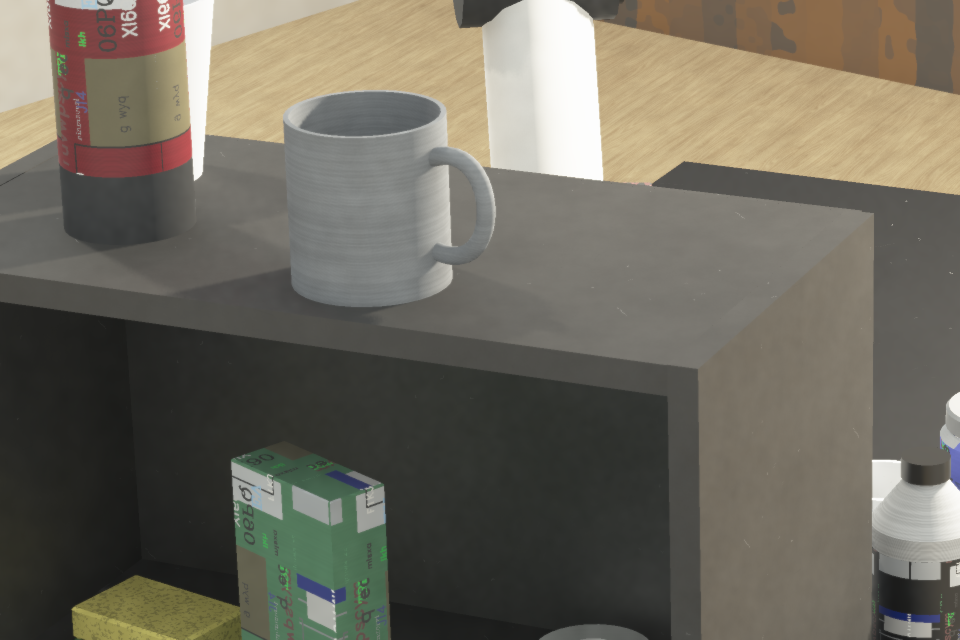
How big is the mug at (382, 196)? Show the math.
Real span ≈ 11.3 cm
Edge pixels: (287, 202), (492, 191)
Apparent span = √((492 − 287)² + (202 − 191)²) = 205 px
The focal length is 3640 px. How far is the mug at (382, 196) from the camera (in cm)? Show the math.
Distance from the camera = focal length × real span / apparent span = 3640 × 11.3 / 205 = 200.6 cm
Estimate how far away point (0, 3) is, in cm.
629.0
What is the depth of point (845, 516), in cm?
208.0
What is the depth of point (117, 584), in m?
2.266
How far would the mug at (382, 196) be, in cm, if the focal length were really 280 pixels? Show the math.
Distance from the camera = focal length × real span / apparent span = 280 × 11.3 / 205 = 15.4 cm
